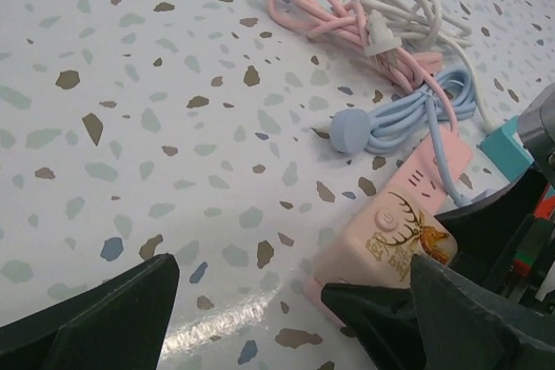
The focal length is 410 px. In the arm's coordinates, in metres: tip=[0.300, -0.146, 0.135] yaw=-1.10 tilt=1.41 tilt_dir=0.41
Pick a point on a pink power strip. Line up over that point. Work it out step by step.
Pink power strip: pixel (396, 228)
Where the gripper would land: (231, 338)
Gap right in the image ≈ 0.079 m
Gap up in the image ≈ 0.053 m
Image right, in the arm's axes = (cos(yaw), sin(yaw)) = (cos(-1.10), sin(-1.10)) = (0.454, -0.891)
Image up, in the arm's axes = (-sin(yaw), cos(yaw)) = (0.891, 0.454)
Move = gap right * image right + gap up * image up = 0.079 * (0.454, -0.891) + 0.053 * (0.891, 0.454) = (0.083, -0.046) m
Goal = tip + move = (0.300, -0.146) + (0.083, -0.046) = (0.383, -0.192) m
Distance to move = sqrt(0.083^2 + (-0.046)^2) = 0.095 m
Lined up already (within 0.02 m)? 0.095 >= 0.02, so no
